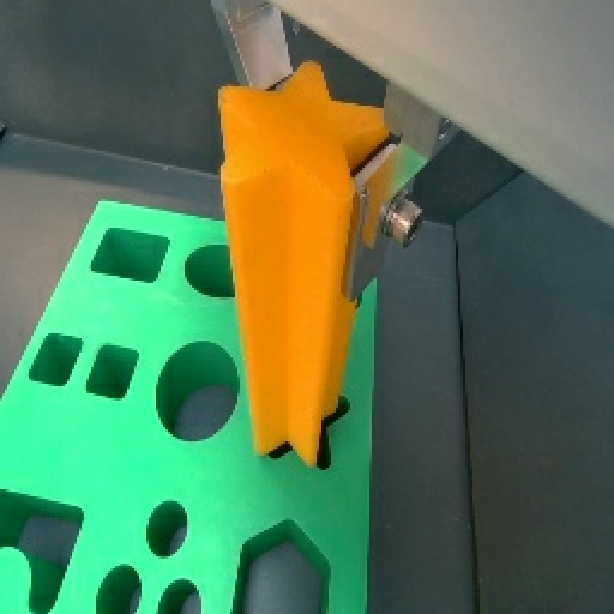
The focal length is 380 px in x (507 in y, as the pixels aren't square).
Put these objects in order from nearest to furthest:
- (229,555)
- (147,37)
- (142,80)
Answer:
(229,555), (147,37), (142,80)

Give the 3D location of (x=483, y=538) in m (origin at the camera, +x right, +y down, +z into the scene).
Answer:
(0.121, 0.115, 0.245)

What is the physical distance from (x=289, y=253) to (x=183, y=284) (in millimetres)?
161

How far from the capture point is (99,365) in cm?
25.0

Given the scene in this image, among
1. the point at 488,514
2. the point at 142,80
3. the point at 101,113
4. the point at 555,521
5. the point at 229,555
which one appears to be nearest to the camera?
the point at 229,555

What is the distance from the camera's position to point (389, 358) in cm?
31.3

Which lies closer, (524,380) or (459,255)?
(524,380)

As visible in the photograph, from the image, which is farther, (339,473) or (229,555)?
(339,473)

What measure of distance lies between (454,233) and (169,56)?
30.4cm

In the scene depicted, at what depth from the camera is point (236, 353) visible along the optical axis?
25.1 centimetres

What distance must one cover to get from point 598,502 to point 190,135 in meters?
0.396

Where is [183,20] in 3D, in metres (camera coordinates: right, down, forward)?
(-0.102, -0.188, 0.324)

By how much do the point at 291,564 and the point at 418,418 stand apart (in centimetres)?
12.6

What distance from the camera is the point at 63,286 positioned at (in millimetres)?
268

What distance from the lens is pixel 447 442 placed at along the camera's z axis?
0.284m

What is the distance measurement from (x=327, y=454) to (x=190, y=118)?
0.284 m

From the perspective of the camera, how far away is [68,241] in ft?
1.161

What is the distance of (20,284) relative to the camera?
328mm

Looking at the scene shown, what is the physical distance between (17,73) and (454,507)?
1.638ft

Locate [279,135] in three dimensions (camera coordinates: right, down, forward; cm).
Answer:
(-0.7, -4.1, 12.0)

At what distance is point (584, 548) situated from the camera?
0.205 meters

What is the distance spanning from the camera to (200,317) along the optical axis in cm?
26.2

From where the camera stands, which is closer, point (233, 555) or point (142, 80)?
point (233, 555)
